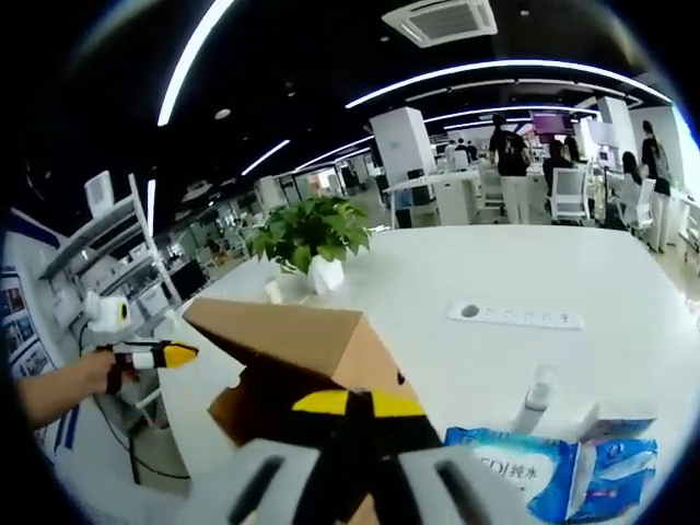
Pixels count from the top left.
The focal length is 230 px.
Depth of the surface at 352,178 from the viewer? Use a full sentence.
Relative to the camera, the surface at 352,178 sits at a depth of 598 centimetres.
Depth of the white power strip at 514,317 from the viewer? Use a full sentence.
Relative to the camera, the white power strip at 514,317 sits at a depth of 38 centimetres.
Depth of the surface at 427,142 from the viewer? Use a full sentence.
Relative to the camera, the surface at 427,142 sits at a depth of 496 centimetres.
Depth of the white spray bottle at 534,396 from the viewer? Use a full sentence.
Relative to the camera, the white spray bottle at 534,396 sits at a depth of 16 centimetres.
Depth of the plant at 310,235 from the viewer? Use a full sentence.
Relative to the camera, the plant at 310,235 sits at a depth of 62 centimetres.
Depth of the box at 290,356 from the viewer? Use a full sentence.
Relative to the camera, the box at 290,356 sits at a depth of 12 centimetres.
